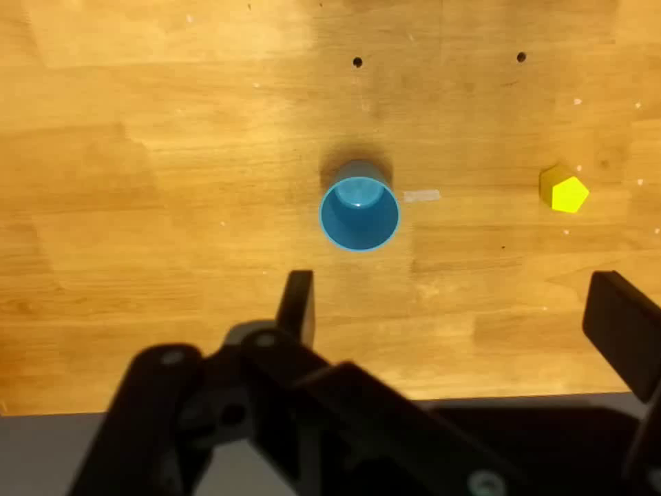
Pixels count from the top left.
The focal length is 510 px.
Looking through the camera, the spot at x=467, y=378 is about 28.0 inches away.
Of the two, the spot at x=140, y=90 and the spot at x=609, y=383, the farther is the spot at x=609, y=383.
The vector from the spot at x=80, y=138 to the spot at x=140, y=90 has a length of 3.7 inches.
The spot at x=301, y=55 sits 20.9 inches from the camera.
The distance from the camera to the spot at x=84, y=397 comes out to 30.1 inches.
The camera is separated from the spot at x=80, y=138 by 23.1 inches.
